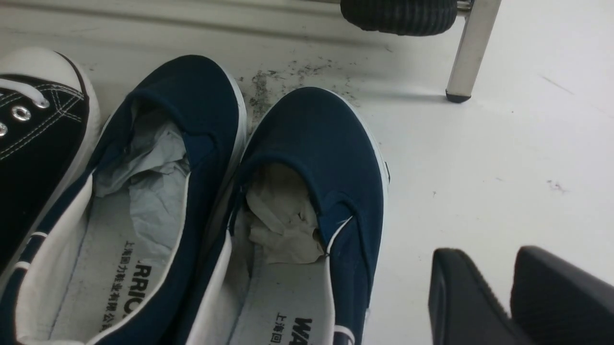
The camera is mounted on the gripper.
Question: What's the depth of the spot at pixel (166, 120) in this frame?
Answer: around 23.4 centimetres

Question: Am I right that the spot at pixel (455, 87) is closer to the camera than the spot at pixel (176, 223), or not? Write 1 for yes and 0 for no.
Answer: 0

Question: What's the distance from my viewpoint to the spot at pixel (485, 322)?
Answer: around 8.4 centimetres

